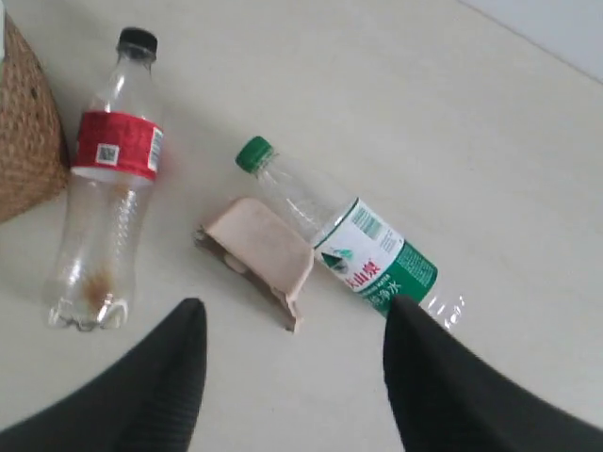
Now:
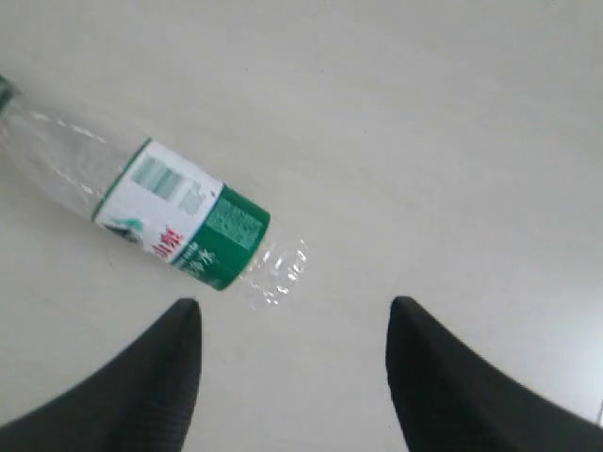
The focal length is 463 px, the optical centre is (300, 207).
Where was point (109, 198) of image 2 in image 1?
[334, 233]
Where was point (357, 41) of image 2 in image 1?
[499, 150]
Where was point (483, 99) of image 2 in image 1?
[599, 205]
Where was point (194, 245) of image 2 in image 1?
[387, 276]
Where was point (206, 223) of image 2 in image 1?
[397, 260]
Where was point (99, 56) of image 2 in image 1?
[319, 141]
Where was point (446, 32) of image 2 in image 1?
[568, 151]
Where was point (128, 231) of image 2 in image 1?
[341, 259]
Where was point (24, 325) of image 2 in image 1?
[240, 325]
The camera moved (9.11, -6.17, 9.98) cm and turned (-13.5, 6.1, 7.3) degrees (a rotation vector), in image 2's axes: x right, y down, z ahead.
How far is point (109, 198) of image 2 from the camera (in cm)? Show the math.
In image 1: (334, 233)
Lens distortion: small
Without the rotation = (334, 233) rotated by (13.5, -6.1, -7.3) degrees = (281, 122)
Parallax in x = 281 - 109 = 172 px
Pixels from centre = 281 - 300 = -19 px
Depth = (focal length * move right - pixels from centre * move ahead) / parallax = (463 * 9.11 - (-19) * 9.98) / 172 = (4217.93 - (-189.62)) / 172 = 4407.55 / 172 = 25.6 cm
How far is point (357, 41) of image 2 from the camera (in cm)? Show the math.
In image 1: (499, 150)
Lens distortion: small
Without the rotation = (499, 150) rotated by (13.5, -6.1, -7.3) degrees = (438, 15)
Parallax in x = 438 - 357 = 81 px
Pixels from centre = 438 - 300 = 138 px
Depth = (focal length * move right - pixels from centre * move ahead) / parallax = (463 * 9.11 - 138 * 9.98) / 81 = (4217.93 - 1377.24) / 81 = 2840.69 / 81 = 35.1 cm
